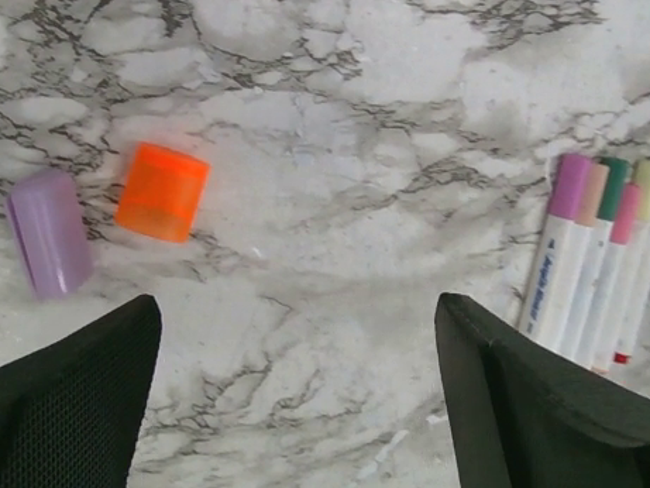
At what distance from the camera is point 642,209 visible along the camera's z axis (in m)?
0.310

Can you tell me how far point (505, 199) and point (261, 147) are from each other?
4.83 inches

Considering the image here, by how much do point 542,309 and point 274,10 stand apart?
0.193 metres

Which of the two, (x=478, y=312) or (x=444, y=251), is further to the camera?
(x=444, y=251)

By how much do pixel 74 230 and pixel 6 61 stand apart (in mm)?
59

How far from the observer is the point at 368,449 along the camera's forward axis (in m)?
0.309

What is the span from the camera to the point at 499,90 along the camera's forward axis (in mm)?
269

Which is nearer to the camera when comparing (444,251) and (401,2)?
(401,2)

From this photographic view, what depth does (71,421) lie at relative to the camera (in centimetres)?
9.6

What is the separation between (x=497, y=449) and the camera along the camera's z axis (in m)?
0.103

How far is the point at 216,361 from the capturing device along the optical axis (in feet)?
0.859

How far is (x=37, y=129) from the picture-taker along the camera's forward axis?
8.18 inches

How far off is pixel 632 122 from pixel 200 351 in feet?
0.773

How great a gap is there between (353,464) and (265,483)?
4.5cm

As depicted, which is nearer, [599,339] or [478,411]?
[478,411]

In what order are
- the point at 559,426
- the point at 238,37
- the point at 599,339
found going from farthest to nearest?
the point at 599,339
the point at 238,37
the point at 559,426

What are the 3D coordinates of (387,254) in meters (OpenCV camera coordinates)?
(0.028, 0.005, 0.275)

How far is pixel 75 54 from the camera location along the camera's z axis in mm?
204

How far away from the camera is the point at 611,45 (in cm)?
28.3

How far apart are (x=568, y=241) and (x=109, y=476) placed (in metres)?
0.249

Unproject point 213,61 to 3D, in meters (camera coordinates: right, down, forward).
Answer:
(-0.040, -0.067, 0.221)

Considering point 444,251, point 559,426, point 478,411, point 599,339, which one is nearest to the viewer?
point 559,426

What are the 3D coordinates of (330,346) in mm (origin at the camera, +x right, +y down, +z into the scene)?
(3, 46, 280)
